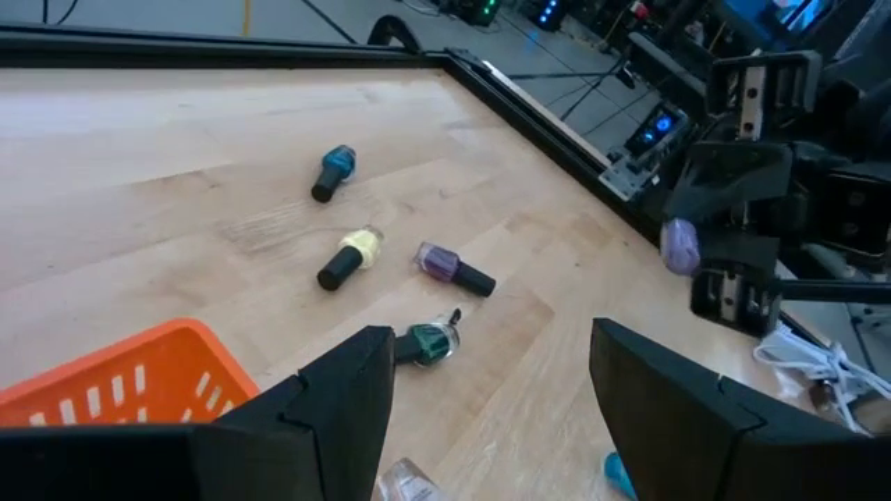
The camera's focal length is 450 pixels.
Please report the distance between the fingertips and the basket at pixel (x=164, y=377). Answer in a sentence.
Measured from the fingertips, the basket at pixel (x=164, y=377) is 131 mm away.

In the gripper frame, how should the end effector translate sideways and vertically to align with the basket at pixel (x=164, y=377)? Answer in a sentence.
The in-plane displacement from the gripper axis to the basket at pixel (x=164, y=377) amounts to 116 mm to the left and 44 mm down.

